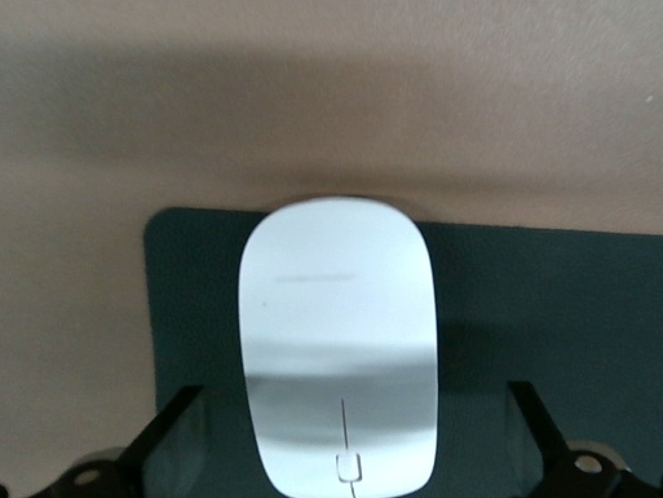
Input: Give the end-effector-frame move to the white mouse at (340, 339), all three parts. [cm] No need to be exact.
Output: Left by 1 cm / up by 2 cm / back by 1 cm
